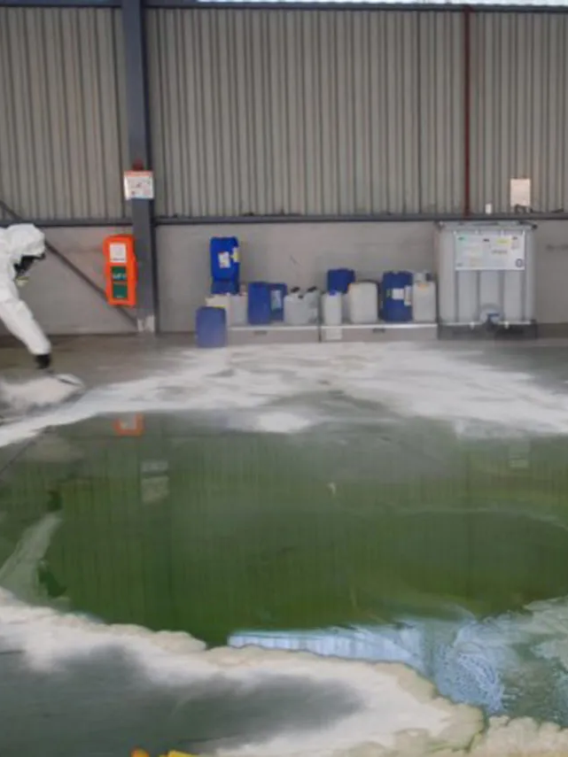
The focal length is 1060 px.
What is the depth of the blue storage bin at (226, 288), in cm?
1211.7
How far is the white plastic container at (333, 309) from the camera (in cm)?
1202.3
